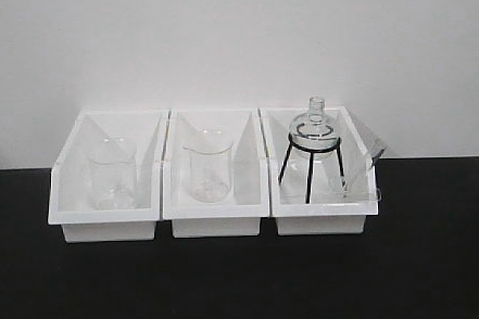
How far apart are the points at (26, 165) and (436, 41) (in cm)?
76.6
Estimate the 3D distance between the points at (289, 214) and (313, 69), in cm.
27.6
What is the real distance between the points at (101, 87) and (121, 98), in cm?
3.9
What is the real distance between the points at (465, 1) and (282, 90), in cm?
34.2
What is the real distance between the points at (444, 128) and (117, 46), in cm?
61.4
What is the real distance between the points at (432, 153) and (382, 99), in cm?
16.5
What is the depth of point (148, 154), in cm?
96.6
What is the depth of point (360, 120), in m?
0.971
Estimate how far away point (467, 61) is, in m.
0.948
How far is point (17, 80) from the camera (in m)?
0.918
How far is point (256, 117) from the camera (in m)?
0.939
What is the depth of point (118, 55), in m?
0.901
